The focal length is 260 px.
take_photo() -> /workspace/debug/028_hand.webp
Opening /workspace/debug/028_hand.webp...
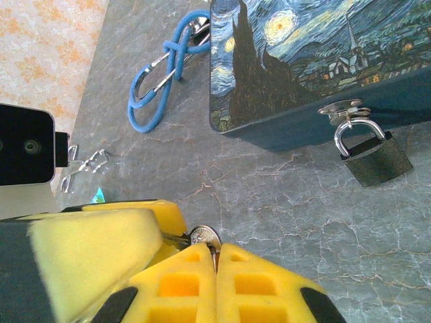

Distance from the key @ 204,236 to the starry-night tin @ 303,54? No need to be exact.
Approx. 116 mm
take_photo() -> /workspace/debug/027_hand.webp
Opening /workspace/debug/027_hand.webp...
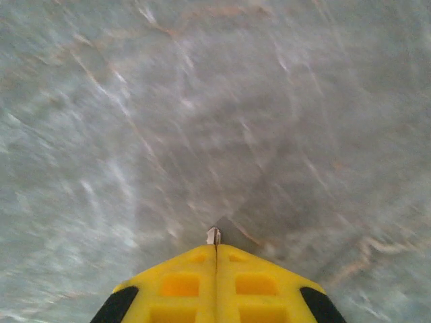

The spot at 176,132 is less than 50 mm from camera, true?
No
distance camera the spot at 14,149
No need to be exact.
Approx. 98 mm
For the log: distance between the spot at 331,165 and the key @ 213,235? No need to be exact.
Approx. 47 mm
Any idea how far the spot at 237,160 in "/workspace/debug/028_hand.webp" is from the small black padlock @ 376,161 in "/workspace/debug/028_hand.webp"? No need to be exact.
Approx. 127 mm
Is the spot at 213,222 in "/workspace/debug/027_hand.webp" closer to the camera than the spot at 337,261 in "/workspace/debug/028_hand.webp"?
Yes
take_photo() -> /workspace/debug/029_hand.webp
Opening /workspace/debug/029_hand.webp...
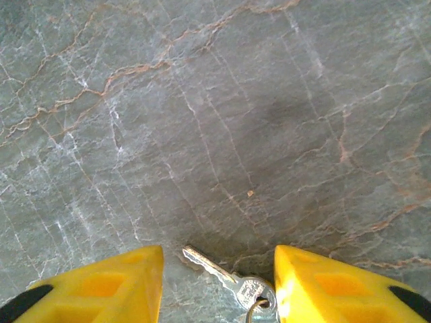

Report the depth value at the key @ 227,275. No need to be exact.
Approx. 99 mm
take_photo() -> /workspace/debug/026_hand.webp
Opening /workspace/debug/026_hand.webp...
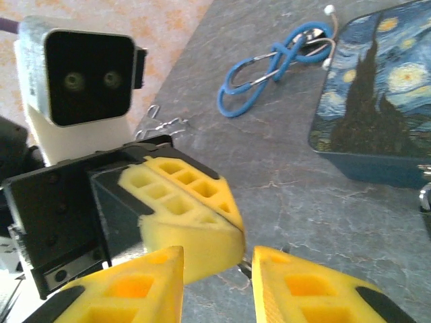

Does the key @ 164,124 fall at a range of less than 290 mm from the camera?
No
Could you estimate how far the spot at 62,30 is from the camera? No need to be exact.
Approx. 101 mm
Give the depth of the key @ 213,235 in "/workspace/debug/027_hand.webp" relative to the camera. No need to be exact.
Approx. 94 mm
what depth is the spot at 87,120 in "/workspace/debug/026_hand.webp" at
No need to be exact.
Approx. 127 mm
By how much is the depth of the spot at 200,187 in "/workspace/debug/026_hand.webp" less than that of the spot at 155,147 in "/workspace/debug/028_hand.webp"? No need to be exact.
235 mm
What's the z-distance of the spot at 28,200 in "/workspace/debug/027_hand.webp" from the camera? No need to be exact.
Approx. 100 mm
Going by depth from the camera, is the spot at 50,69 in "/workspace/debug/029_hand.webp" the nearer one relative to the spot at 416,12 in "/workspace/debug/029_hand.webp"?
No
